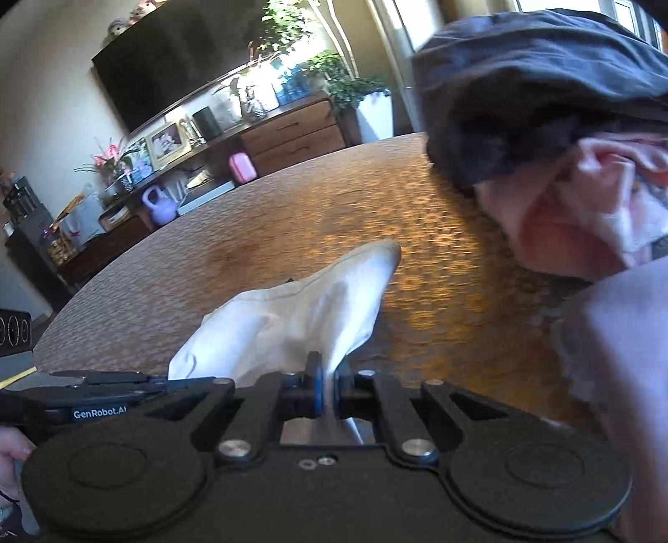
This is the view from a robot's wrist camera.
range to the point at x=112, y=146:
154.4 centimeters
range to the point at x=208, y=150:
150.6 centimeters
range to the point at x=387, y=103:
142.9 centimeters
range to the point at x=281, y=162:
155.0 centimeters
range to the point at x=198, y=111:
150.3 centimeters
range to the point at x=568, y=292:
18.9 centimeters
